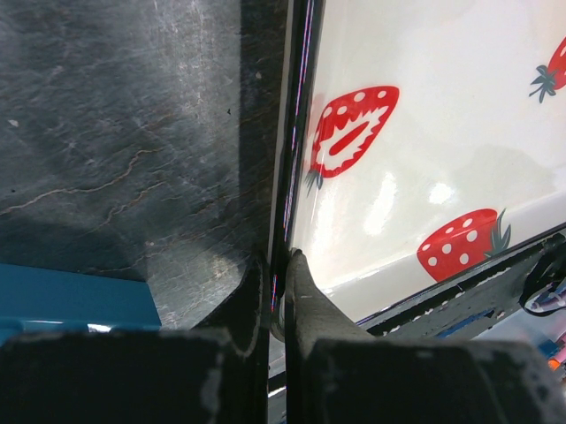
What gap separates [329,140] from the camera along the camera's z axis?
126 mm

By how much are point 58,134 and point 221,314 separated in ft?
0.182

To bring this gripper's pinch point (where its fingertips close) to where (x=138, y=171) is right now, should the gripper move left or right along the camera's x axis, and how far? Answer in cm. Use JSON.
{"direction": "left", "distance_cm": 3.7}

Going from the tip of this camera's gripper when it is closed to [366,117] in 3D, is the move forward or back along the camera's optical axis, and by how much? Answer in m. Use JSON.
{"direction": "back", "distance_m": 0.020}

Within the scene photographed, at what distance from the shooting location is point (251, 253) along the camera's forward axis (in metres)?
0.146

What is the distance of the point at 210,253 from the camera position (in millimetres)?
135

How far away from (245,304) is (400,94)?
0.288 feet

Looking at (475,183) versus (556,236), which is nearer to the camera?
(475,183)

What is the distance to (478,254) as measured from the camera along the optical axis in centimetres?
25.3

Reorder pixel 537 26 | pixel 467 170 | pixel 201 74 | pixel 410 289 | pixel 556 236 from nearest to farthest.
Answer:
pixel 201 74 < pixel 537 26 < pixel 467 170 < pixel 410 289 < pixel 556 236

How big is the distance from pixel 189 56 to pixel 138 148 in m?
0.027

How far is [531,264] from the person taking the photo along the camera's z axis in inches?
13.43

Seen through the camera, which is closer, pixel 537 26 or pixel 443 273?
pixel 537 26

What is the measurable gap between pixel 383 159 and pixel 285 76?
0.193 feet

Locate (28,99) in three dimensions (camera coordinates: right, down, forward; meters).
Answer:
(-0.054, -0.024, 0.080)

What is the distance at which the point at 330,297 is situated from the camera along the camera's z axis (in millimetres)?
189

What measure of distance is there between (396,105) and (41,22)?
0.105 meters

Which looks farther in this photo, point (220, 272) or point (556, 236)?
point (556, 236)

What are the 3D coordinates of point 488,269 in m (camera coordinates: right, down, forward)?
(0.165, 0.046, 0.304)

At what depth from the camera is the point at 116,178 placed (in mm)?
101

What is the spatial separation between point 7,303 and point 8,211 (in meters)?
0.022

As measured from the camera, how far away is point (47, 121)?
0.085 m

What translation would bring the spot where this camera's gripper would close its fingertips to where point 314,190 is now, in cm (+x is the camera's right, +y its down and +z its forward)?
(1.3, -2.7, -1.1)

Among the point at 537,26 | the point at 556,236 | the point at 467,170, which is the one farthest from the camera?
the point at 556,236

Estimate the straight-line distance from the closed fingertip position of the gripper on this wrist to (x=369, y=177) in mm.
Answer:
48

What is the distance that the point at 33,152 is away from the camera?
8.7cm

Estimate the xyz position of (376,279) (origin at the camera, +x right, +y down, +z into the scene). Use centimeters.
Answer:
(5.0, 3.6, 20.4)
